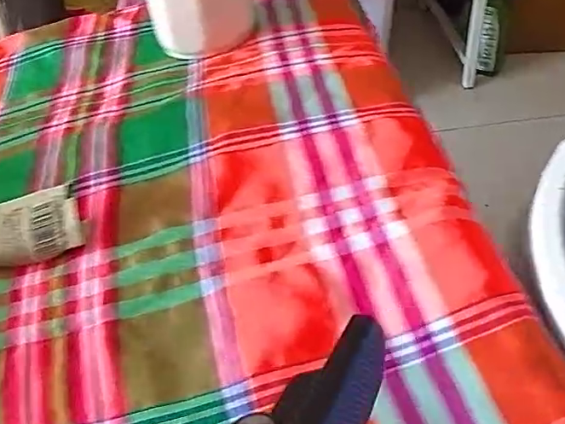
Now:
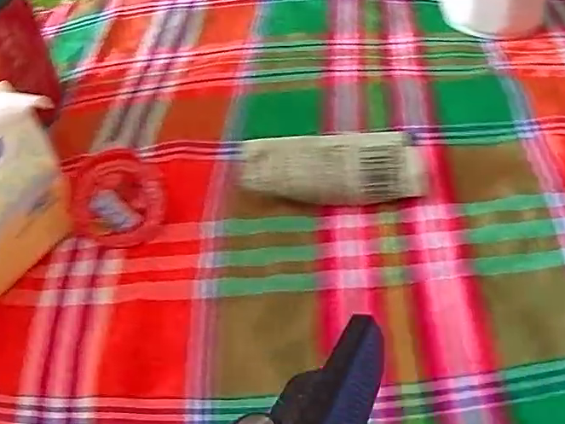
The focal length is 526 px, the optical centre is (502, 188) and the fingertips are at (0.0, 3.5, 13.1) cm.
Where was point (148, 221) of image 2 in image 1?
out of view
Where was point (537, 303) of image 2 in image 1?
[169, 342]
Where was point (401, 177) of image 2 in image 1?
[62, 230]
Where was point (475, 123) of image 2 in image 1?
[150, 157]
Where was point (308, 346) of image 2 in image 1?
out of view
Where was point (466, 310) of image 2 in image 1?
[105, 355]
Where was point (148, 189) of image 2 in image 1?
out of view
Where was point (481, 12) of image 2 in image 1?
[178, 33]
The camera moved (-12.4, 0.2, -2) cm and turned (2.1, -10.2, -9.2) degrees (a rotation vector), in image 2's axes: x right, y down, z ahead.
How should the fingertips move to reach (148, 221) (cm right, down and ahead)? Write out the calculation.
In image 1: out of view, so can't triangulate
Estimated depth ≈ 19.3 cm
Right of the camera ≈ -15.6 cm
Down from the camera ≈ 1.5 cm
From the fingertips = (right, down, depth) − fingertips = (-15.6, 1.5, 19.3) − (0.0, 3.5, 13.1) = (-15.6, -2.0, 6.2) cm
Is that point where the fingertips would close? no
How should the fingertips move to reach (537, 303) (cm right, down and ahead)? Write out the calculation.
In image 1: (169, 342)
Lens distortion: too large to triangulate
Estimated depth ≈ 21.0 cm
Right of the camera = (x − centre x) × depth ÷ focal length = (537 − 502) × 21.0 ÷ 526 = 1.4 cm
Down from the camera = (y − centre y) × depth ÷ focal length = (303 − 188) × 21.0 ÷ 526 = 4.6 cm
From the fingertips = (right, down, depth) − fingertips = (1.4, 4.6, 21.0) − (0.0, 3.5, 13.1) = (1.4, 1.1, 7.9) cm
Is that point where the fingertips would close? no
